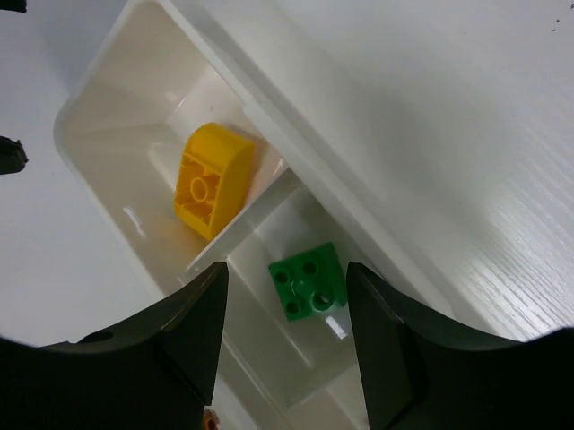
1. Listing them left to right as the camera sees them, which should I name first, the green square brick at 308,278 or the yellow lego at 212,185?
the yellow lego
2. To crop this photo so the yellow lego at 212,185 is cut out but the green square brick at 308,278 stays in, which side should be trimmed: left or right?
left
